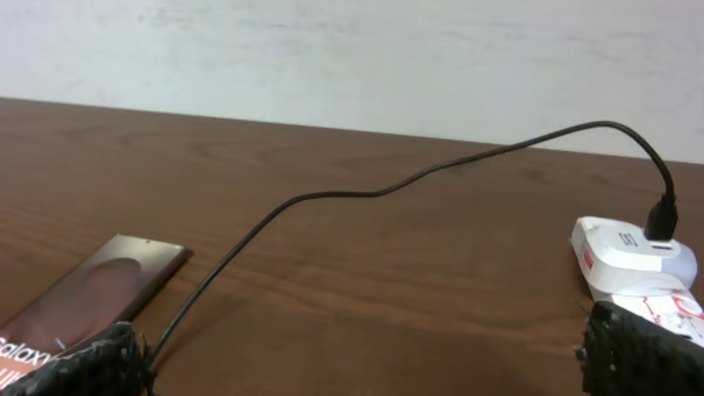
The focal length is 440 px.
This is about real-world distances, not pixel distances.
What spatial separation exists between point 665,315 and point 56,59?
80.9 centimetres

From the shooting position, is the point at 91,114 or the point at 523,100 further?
the point at 91,114

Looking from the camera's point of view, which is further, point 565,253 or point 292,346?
point 565,253

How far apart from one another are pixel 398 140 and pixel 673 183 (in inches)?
12.62

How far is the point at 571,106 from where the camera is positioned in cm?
53.2

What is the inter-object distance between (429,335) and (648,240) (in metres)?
0.18

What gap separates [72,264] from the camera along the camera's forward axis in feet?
1.20

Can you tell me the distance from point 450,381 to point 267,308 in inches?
5.42

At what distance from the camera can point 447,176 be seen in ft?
1.65

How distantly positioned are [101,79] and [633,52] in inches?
28.21

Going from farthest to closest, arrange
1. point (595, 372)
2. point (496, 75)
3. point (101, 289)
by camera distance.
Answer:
1. point (496, 75)
2. point (101, 289)
3. point (595, 372)

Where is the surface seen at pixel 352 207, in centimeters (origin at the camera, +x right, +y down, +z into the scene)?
(0.0, 0.9, 44.6)

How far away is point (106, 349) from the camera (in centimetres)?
8.3

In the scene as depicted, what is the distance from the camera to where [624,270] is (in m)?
0.31

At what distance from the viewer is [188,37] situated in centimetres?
59.5

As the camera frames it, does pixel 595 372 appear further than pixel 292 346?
No

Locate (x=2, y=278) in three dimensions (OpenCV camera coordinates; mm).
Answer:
(-279, 64, 348)

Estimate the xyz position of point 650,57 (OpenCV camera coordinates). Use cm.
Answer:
(33.2, -15.6, 48.7)

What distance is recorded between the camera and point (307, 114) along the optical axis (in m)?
0.61

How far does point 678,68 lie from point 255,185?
487 mm

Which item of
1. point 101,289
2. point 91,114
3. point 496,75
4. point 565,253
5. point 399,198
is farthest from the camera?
point 91,114

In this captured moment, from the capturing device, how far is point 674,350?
0.07m

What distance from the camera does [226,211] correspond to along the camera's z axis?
0.43m
